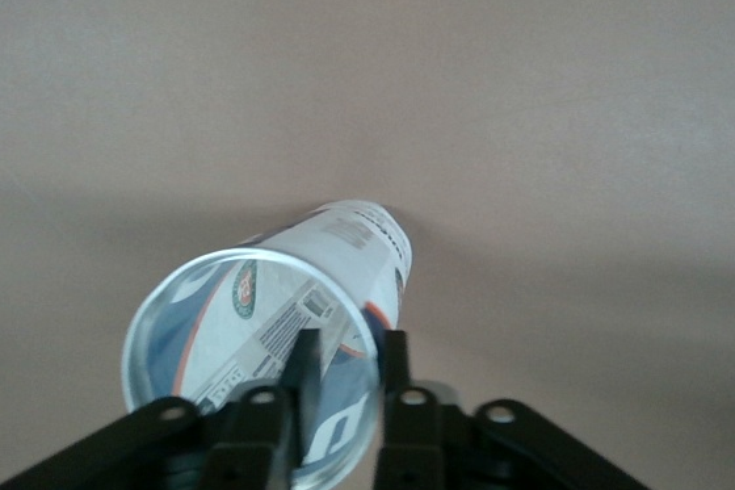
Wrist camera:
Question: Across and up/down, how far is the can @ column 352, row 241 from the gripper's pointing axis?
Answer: It's 0.1 centimetres left and 3.8 centimetres up.

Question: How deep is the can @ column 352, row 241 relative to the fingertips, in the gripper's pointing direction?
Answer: Something like 3.8 centimetres.

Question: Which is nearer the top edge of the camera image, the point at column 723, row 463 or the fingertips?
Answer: The fingertips are closer to the top edge than the point at column 723, row 463.

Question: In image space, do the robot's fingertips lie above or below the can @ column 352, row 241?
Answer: In the camera image, the robot's fingertips are below the can @ column 352, row 241.

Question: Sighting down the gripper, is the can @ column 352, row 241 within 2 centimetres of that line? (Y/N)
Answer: N

